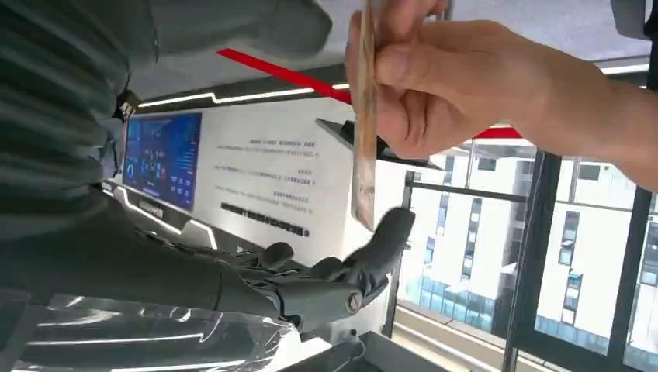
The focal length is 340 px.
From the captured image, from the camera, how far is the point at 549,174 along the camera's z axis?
2791 millimetres

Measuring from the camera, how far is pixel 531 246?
9.158 ft

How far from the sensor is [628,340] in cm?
240.5

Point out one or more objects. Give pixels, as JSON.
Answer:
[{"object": "card", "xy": [362, 148]}]

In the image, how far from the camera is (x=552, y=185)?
9.116 feet

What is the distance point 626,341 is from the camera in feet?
7.91
